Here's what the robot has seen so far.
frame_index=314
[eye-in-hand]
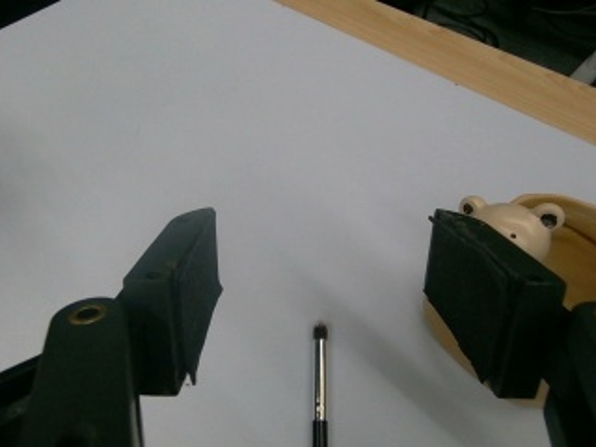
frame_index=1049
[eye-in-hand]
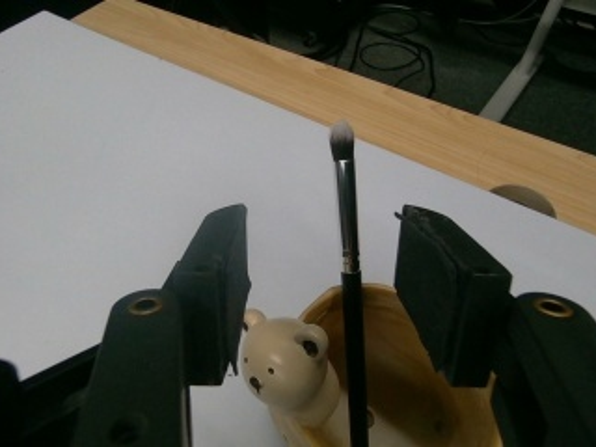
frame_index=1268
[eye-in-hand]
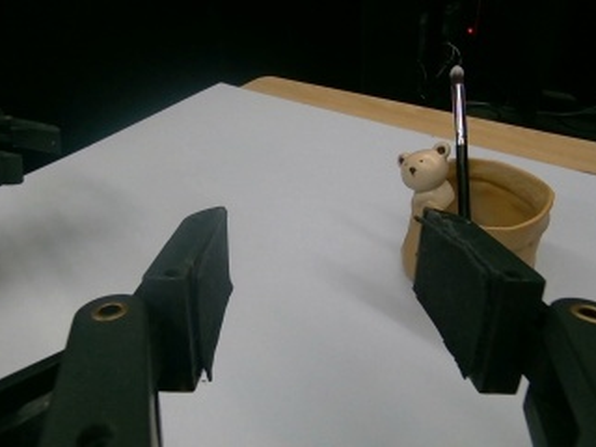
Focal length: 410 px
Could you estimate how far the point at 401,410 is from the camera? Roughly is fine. 9 in
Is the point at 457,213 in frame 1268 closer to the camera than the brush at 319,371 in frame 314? no
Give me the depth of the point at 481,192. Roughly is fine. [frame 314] 11 in
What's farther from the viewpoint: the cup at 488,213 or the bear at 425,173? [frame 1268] the cup
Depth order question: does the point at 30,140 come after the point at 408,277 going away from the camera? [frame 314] yes
